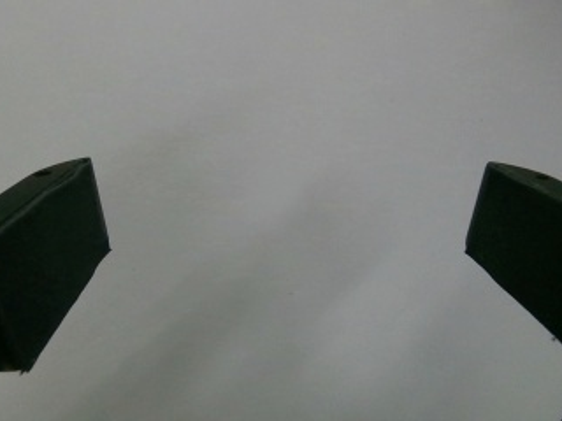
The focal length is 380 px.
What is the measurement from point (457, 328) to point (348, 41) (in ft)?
0.546

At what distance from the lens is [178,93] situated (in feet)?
0.637

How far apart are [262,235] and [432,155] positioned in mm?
98

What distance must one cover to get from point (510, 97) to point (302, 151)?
128 millimetres

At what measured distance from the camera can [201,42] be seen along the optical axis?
0.212 meters

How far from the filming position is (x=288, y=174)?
18.1 centimetres

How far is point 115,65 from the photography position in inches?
7.79

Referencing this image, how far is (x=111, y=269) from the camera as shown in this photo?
15.0 cm

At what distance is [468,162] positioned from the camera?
0.197m

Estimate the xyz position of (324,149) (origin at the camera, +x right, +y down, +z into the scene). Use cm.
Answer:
(2.1, -3.0, 19.0)

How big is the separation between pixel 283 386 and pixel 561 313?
0.319ft

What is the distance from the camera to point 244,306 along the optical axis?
0.151 m

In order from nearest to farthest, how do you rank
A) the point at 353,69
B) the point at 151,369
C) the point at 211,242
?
the point at 151,369 < the point at 211,242 < the point at 353,69

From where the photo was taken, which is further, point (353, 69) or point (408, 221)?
point (353, 69)

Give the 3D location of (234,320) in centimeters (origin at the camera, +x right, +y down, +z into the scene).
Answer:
(-1.8, 4.3, 14.8)

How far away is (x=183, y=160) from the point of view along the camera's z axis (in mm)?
177

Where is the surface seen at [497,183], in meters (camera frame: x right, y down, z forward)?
(0.046, -0.006, 0.083)

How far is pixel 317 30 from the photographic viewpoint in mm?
227

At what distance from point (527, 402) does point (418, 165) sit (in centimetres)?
10.9

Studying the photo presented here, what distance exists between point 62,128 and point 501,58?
0.249 meters

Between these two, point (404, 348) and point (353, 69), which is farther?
point (353, 69)

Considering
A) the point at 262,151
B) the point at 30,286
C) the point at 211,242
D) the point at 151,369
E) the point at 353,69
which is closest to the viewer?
the point at 30,286

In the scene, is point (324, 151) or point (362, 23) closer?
point (324, 151)
